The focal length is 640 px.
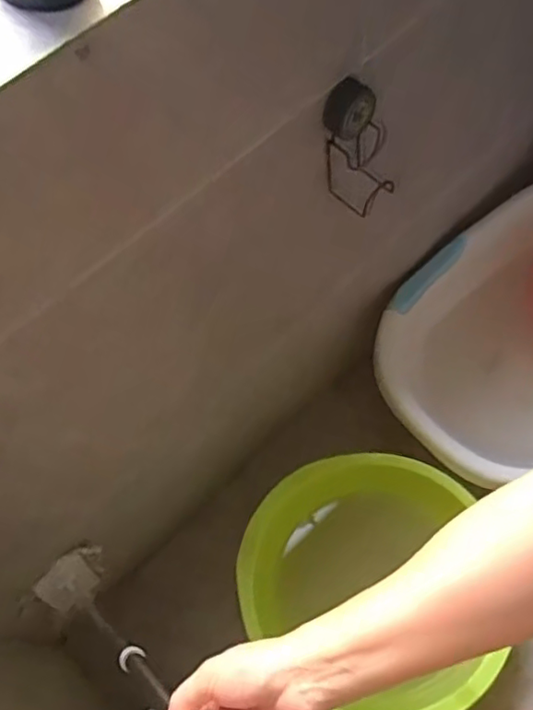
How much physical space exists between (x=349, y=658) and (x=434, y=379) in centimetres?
102.2

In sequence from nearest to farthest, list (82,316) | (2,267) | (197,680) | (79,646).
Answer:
(197,680) → (2,267) → (82,316) → (79,646)

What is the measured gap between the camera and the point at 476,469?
106.3 centimetres

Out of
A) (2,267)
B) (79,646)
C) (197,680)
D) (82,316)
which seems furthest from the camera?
(79,646)

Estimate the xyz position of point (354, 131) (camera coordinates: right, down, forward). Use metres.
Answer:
(0.106, -0.242, 0.747)

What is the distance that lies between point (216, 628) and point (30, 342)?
2.937 ft

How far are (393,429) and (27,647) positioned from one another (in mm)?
838

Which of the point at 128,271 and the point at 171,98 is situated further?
the point at 128,271

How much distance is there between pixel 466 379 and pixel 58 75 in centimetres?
107.9

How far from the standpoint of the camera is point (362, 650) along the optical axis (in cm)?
36.6

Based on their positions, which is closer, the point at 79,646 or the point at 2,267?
the point at 2,267

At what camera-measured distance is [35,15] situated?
1.566 ft

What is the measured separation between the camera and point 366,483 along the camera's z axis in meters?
1.142

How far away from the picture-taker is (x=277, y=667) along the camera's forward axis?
381 millimetres

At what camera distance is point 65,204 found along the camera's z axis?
57.6cm

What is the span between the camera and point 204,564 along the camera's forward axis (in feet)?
4.365

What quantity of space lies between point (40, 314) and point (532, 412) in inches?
43.90

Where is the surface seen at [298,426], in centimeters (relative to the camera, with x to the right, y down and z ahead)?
(7.8, 17.2, 135.7)

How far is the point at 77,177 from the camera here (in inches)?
22.15

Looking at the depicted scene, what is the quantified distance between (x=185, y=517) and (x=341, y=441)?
37.5cm

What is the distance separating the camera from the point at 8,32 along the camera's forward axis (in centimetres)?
47.8

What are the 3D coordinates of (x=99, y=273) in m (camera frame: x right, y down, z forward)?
(-0.161, -0.072, 0.666)
